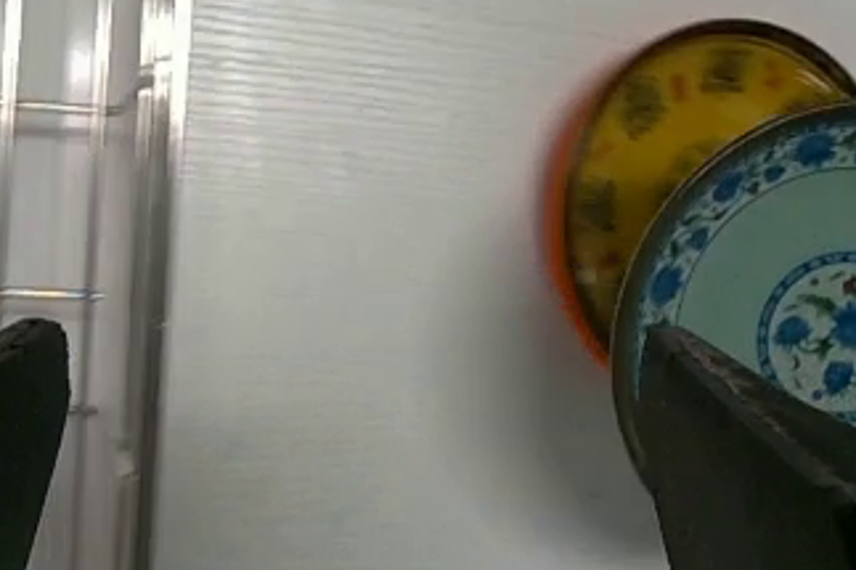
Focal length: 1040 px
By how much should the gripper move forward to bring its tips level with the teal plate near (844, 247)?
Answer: 11.6 centimeters
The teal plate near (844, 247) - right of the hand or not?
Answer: yes
